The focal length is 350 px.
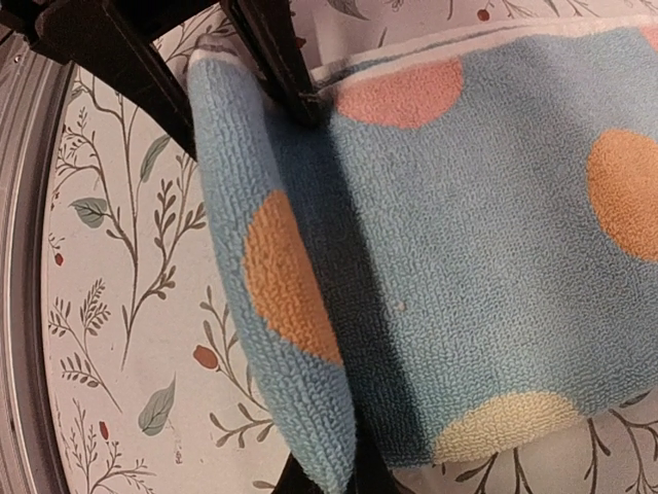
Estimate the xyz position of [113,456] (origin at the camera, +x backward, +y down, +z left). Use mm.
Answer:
(-114, 93, 95)

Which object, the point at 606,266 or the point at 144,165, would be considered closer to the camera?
the point at 606,266

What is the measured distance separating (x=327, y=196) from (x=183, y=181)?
0.066m

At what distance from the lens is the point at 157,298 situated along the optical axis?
4.85 inches

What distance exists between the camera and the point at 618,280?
0.242 ft

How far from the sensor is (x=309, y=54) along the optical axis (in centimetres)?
13.2

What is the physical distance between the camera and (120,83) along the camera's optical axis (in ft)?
0.258

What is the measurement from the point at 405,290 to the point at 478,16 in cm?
12.3

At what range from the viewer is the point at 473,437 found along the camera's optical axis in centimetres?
7.5

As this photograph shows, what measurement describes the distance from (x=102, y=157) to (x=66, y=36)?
96 mm

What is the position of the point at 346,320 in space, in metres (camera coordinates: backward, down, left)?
(-0.092, 0.020, -0.004)

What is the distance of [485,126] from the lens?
94mm

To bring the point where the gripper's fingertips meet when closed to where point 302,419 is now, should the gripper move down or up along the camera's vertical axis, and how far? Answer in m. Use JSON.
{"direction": "up", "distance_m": 0.019}

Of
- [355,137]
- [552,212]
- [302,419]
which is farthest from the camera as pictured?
[355,137]

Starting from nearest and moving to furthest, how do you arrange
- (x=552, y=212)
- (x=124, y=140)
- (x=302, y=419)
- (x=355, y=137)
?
(x=302, y=419)
(x=552, y=212)
(x=355, y=137)
(x=124, y=140)

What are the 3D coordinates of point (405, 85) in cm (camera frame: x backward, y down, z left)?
(-10.3, -5.1, -2.4)

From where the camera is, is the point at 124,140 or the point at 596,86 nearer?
the point at 596,86

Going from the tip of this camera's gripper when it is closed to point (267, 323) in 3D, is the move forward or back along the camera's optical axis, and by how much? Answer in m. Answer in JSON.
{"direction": "back", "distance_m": 0.027}

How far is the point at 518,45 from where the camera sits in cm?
9.5

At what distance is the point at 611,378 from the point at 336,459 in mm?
75

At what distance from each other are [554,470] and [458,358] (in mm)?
60

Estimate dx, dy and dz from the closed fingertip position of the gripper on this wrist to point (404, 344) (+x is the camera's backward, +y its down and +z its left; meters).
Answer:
(0.006, -0.027, -0.018)

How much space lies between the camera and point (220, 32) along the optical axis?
14.9cm

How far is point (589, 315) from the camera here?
0.075 meters

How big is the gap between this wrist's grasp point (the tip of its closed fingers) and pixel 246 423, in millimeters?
34

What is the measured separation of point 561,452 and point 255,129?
0.433 feet

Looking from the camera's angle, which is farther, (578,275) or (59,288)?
(59,288)
